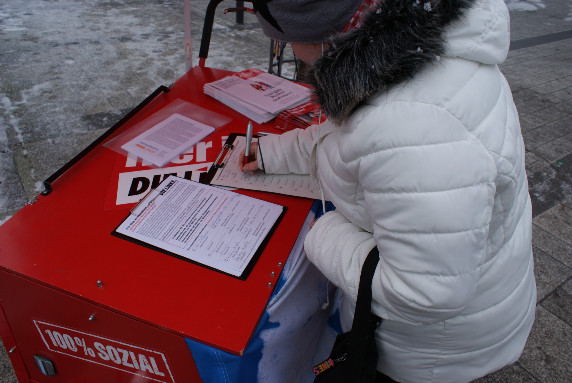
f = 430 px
### Need to know how long the petition form seen at <202, 223> is before moving on. No need to be exact.
about 29 cm

### Could a parallel gripper set to 11 cm close around the black clipboard seen at <181, 257>? True or false?
false

### In terms of depth, which comes first from the camera: the silver pen seen at <248, 142> or the black clipboard seen at <181, 257>?
the black clipboard

